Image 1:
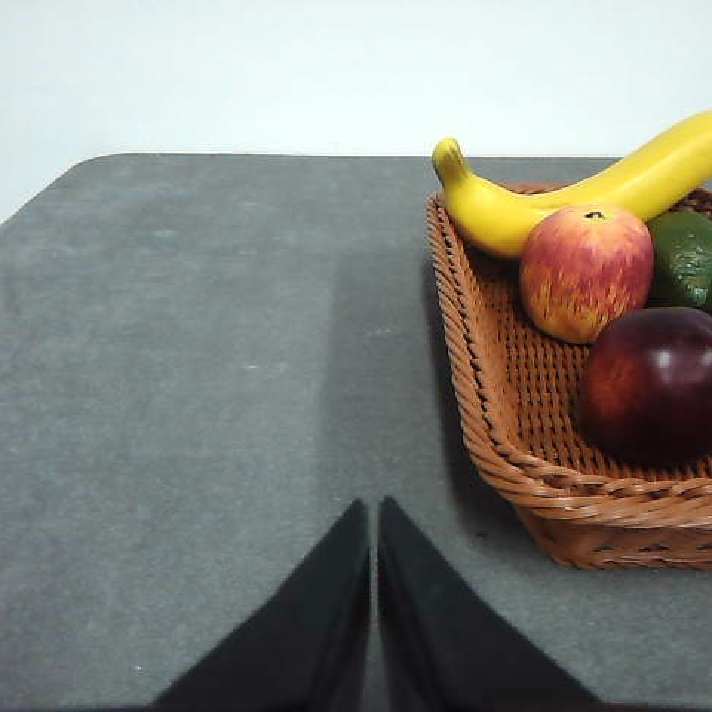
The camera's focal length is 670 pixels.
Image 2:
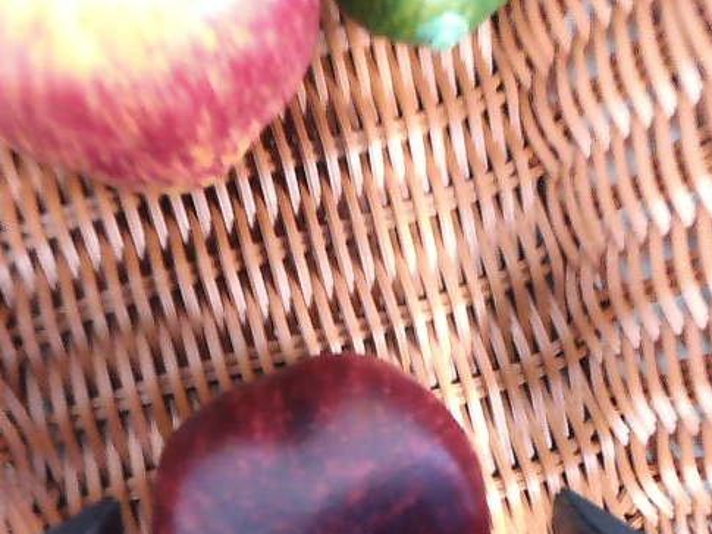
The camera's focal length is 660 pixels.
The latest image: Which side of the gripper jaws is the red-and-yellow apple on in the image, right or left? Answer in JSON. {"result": "left"}
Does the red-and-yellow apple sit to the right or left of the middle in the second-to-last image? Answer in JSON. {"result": "right"}
